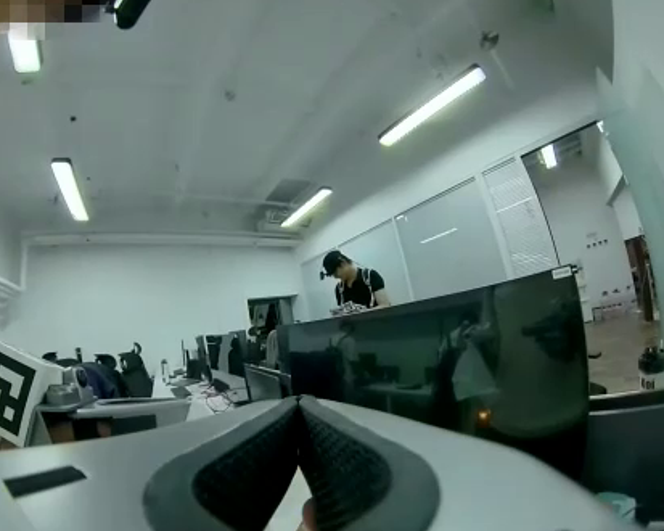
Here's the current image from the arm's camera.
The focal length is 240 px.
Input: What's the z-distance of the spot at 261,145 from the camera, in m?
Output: 2.92 m
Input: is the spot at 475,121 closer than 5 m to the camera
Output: Yes
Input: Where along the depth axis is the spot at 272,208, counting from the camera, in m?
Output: 4.18 m
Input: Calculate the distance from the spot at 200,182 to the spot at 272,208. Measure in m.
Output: 1.36 m
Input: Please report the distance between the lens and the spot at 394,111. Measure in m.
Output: 2.84 m
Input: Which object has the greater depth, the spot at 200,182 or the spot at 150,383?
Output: The spot at 200,182
